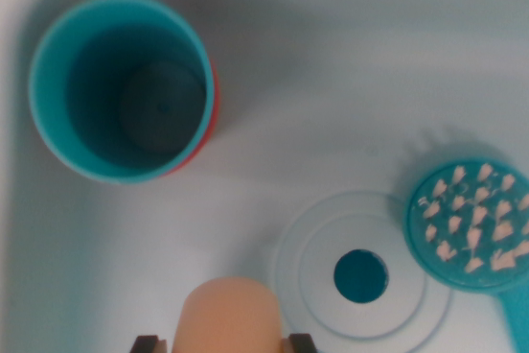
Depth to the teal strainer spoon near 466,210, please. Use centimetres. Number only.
17.9
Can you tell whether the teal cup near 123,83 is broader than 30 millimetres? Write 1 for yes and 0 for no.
1
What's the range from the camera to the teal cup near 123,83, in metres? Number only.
0.181
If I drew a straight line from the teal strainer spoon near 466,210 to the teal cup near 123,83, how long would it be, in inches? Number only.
4.4
